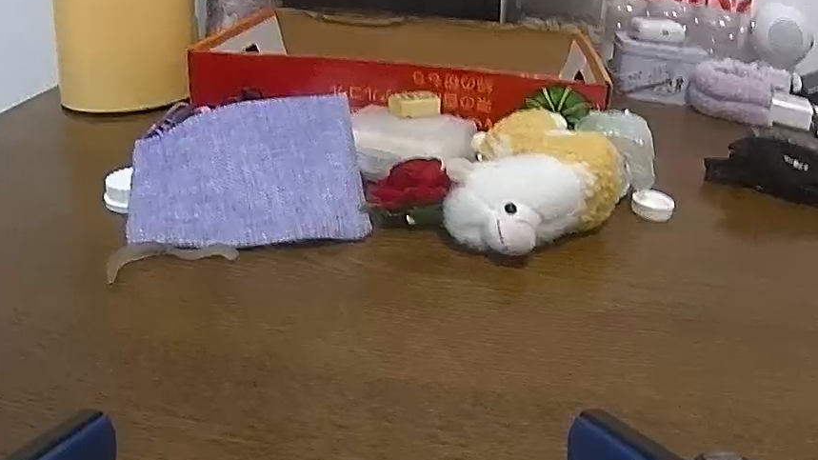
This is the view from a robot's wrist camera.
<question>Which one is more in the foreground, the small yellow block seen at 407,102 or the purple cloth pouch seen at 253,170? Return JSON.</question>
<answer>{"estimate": "purple cloth pouch"}</answer>
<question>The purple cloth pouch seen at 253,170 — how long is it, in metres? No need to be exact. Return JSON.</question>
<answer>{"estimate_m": 0.13}</answer>
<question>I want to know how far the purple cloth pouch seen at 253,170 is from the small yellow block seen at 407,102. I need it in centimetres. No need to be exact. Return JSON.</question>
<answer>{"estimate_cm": 13}</answer>
